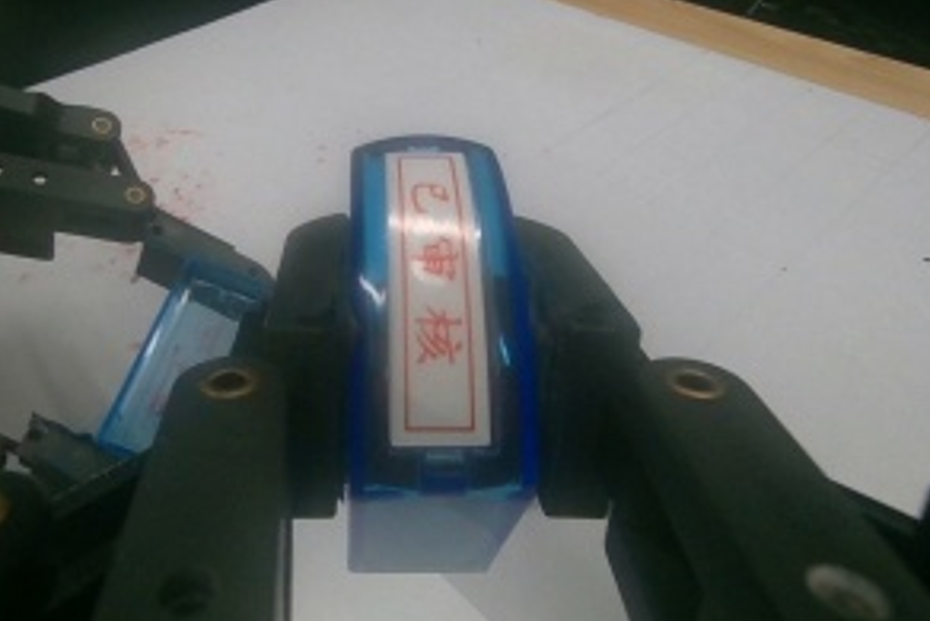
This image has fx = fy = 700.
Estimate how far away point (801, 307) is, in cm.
25.7
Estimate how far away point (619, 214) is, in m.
0.30
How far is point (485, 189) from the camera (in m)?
0.09
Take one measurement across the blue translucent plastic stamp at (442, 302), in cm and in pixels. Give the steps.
True size ≈ 6.1 cm
Edge pixels: (442, 138), (442, 571)
Size in the image = 571 − 138 = 433 px
